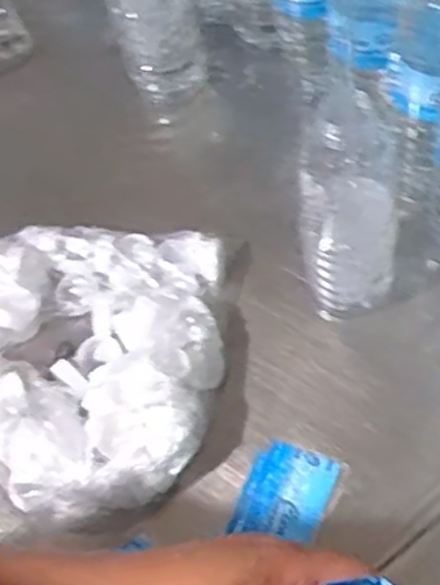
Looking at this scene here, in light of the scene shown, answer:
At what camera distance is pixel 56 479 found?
552mm

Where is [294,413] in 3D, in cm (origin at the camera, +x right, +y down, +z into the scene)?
(5.2, 8.5, 58.6)

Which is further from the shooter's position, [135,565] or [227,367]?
[227,367]

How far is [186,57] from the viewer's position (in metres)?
0.686

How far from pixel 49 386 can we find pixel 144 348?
0.081 m

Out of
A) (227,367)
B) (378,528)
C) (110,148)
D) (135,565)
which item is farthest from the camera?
(110,148)

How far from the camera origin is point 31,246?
64.3 cm

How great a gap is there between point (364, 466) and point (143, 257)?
0.220m

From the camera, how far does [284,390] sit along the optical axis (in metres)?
0.596

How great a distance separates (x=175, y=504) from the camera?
569 millimetres

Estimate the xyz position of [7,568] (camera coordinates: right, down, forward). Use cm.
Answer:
(-9.1, 11.9, 37.6)

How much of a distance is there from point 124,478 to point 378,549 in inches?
6.61

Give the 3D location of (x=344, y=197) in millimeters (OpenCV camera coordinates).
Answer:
(79, -60, 523)

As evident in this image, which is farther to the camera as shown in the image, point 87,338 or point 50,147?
point 50,147

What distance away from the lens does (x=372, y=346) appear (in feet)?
1.989

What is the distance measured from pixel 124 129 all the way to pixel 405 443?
0.364m

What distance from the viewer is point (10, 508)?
1.920ft

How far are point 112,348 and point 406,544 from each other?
0.818ft

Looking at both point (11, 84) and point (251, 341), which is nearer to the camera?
point (251, 341)

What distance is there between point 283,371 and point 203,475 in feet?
0.306

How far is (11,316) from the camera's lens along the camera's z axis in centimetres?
63.1

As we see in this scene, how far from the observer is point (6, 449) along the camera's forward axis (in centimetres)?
57.2

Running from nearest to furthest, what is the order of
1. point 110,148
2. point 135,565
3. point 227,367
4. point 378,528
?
point 135,565, point 378,528, point 227,367, point 110,148
